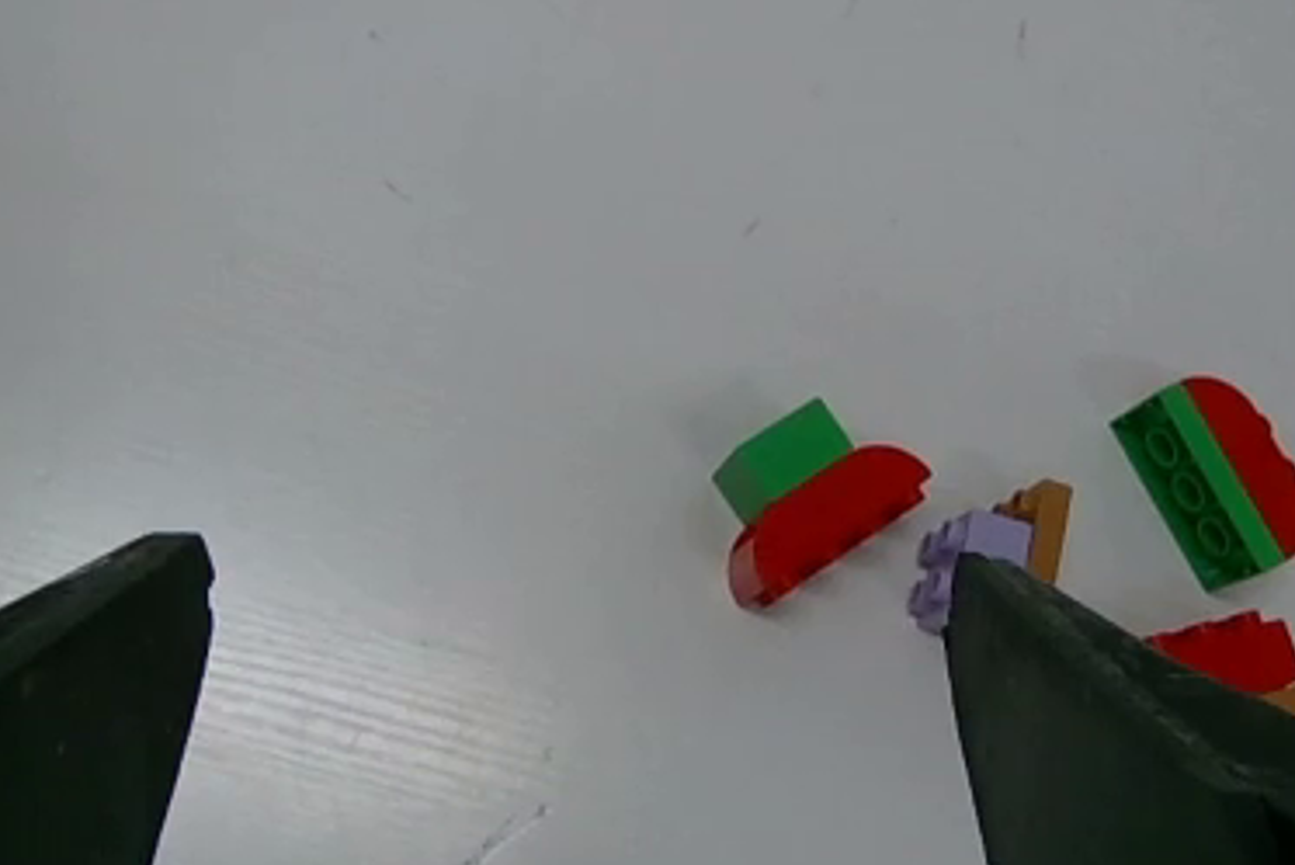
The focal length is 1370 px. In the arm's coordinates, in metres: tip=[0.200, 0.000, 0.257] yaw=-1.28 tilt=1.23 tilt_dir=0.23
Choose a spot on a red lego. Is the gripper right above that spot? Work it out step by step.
Red lego: pixel (828, 515)
Where the gripper would land: (446, 783)
Offset right in the image ~ 0.103 m
Offset up in the image ~ 0.075 m
Image right, in the arm's axes = (cos(yaw), sin(yaw)) = (cos(-1.28), sin(-1.28)) = (0.287, -0.958)
Image up, in the arm's axes = (-sin(yaw), cos(yaw)) = (0.958, 0.287)
Move = offset right * image right + offset up * image up = 0.103 * (0.287, -0.958) + 0.075 * (0.958, 0.287) = (0.101, -0.077) m
Goal = tip + move = (0.200, 0.000) + (0.101, -0.077) = (0.301, -0.077) m
Length of the move = sqrt(0.101**2 + (-0.077)**2) = 0.127 m
Lined up (within 0.02 m)? 0.127 >= 0.02, so no
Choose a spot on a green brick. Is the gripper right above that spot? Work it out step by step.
Green brick: pixel (1206, 508)
Where the gripper would land: (446, 783)
Offset right in the image ~ 0.228 m
Offset up in the image ~ 0.086 m
Image right, in the arm's axes = (cos(yaw), sin(yaw)) = (cos(-1.28), sin(-1.28)) = (0.287, -0.958)
Image up, in the arm's axes = (-sin(yaw), cos(yaw)) = (0.958, 0.287)
Move = offset right * image right + offset up * image up = 0.228 * (0.287, -0.958) + 0.086 * (0.958, 0.287) = (0.148, -0.194) m
Goal = tip + move = (0.200, 0.000) + (0.148, -0.194) = (0.348, -0.194) m
Length of the move = sqrt(0.148**2 + (-0.194)**2) = 0.244 m
Lined up (within 0.02 m)? 0.244 >= 0.02, so no
